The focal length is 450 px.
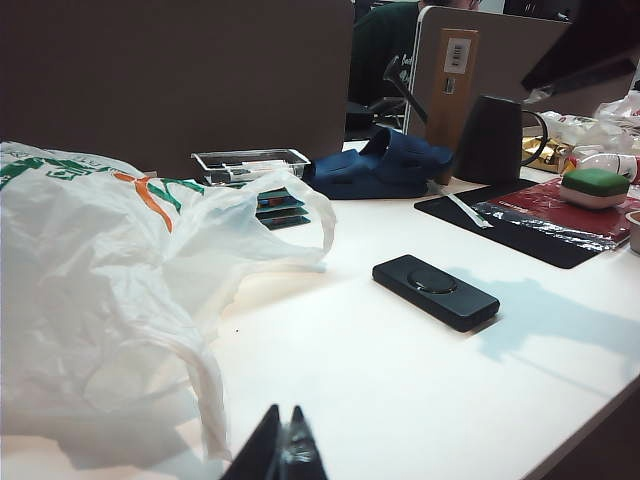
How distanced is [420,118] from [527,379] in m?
0.760

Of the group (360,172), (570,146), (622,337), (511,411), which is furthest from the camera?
(570,146)

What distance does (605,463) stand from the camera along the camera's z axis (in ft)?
1.245

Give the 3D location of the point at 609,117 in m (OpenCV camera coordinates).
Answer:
(0.867, -0.382, 1.408)

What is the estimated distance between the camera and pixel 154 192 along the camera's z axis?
0.391 m

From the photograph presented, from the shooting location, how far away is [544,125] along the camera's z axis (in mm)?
991

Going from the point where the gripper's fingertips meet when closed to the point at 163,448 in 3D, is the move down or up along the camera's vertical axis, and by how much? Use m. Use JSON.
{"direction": "down", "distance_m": 0.110}

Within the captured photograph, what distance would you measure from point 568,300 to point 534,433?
24.2cm

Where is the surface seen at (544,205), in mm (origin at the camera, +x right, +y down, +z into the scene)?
(398, -66, 840)

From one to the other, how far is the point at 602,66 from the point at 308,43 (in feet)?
2.007

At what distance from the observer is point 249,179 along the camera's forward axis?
71.8 centimetres

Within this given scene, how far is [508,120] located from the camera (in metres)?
0.940

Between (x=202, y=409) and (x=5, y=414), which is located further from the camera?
(x=5, y=414)

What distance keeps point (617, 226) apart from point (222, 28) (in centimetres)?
73.5

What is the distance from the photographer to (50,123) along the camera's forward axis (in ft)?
2.154

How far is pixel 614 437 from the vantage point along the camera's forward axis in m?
0.398

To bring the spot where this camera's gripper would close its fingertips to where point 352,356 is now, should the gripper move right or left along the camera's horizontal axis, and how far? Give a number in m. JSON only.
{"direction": "right", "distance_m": 0.032}

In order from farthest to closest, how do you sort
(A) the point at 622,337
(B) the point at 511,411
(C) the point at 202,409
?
(A) the point at 622,337 > (B) the point at 511,411 > (C) the point at 202,409

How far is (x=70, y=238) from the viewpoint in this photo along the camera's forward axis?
1.059 feet

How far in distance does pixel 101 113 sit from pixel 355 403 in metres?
0.584

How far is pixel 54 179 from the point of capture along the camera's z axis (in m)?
0.349

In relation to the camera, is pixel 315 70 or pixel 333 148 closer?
pixel 315 70

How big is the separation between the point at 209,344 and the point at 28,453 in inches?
6.30

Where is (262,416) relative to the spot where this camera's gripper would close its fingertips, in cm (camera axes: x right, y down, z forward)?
(-4.2, 9.9, 26.1)

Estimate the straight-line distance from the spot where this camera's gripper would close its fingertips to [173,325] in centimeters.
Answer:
20.7

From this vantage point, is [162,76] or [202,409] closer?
[202,409]

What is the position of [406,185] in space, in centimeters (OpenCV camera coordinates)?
(14.7, -10.5, 85.6)
